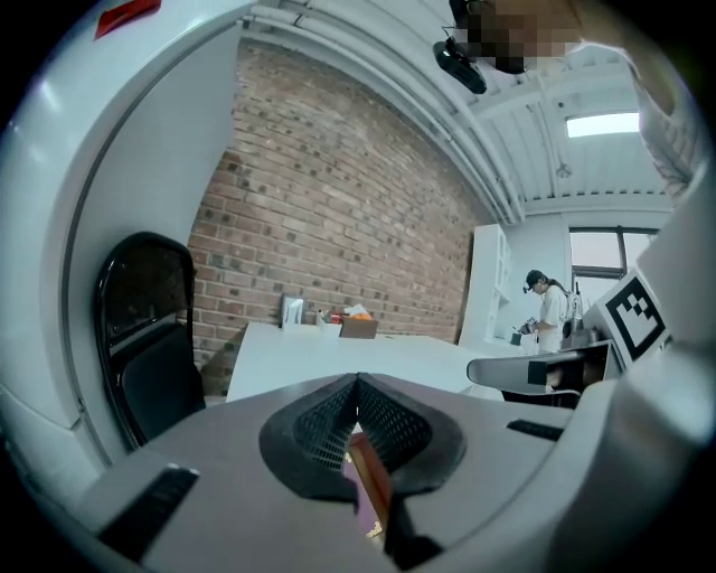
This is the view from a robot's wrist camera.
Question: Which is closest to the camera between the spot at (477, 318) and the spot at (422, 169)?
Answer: spot at (422, 169)

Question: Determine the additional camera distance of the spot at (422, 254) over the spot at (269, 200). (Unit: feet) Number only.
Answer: 1.8

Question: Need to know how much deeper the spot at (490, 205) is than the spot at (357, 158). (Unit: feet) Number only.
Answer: 3.4

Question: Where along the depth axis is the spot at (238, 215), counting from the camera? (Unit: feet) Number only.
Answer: 2.0

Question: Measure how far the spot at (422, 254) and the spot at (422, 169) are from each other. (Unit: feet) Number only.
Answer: 2.5

